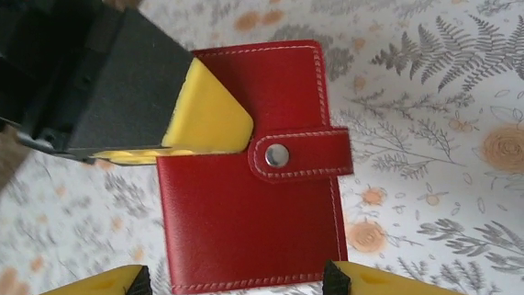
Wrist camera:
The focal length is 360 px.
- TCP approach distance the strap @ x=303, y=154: 6.4 cm
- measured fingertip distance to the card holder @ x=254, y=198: 5.7 cm
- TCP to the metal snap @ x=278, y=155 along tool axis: 6.3 cm
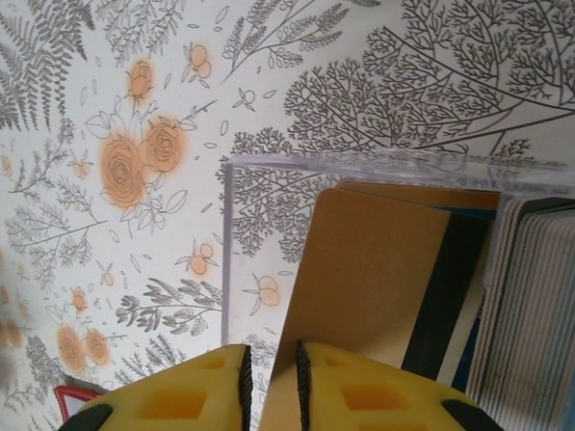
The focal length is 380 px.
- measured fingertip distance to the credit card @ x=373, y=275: 3.2 cm
